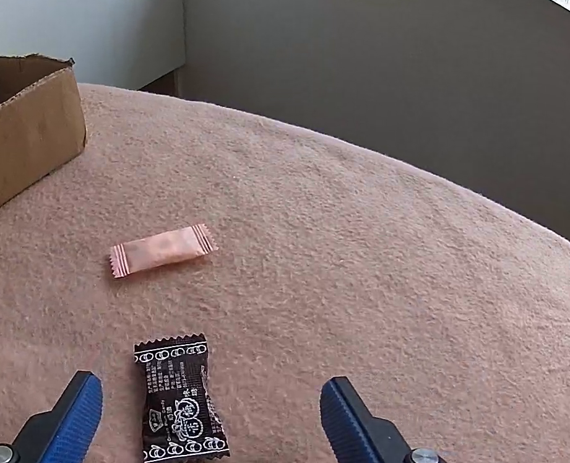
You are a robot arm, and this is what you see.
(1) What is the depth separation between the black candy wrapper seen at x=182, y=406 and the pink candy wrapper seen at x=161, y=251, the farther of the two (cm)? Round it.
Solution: 5
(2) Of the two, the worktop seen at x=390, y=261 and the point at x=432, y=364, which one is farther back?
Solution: worktop seen at x=390, y=261
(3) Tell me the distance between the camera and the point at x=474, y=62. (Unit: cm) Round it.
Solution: 54
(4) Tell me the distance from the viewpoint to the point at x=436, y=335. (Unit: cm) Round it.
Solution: 16
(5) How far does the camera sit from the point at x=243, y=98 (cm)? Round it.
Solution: 74
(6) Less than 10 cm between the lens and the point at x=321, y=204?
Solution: no
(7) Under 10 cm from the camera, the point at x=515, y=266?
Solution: no
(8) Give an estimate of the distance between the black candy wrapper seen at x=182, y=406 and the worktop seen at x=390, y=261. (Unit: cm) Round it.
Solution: 12
